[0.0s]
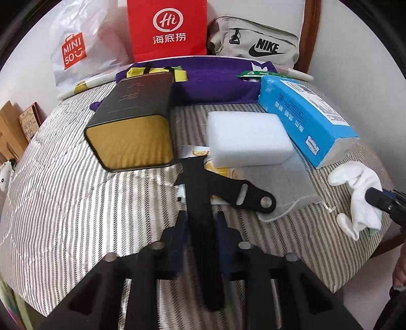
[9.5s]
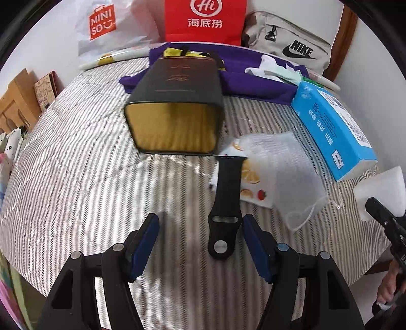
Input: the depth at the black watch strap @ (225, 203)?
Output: 0.126 m
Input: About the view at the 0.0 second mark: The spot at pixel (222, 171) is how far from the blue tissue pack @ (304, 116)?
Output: 0.124 m
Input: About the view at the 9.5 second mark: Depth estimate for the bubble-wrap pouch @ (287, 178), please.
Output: 0.149 m
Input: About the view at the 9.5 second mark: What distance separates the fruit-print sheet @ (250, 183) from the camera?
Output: 0.142 m
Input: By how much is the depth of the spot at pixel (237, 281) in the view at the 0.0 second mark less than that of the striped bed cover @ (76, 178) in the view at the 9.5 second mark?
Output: 0.035 m
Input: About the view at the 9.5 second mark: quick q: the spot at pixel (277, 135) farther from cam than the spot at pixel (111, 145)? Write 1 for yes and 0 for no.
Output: 1
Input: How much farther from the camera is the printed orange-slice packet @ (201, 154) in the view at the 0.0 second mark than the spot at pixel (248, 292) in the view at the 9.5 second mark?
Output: 0.066 m
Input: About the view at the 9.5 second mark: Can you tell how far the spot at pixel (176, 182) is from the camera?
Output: 0.139 m
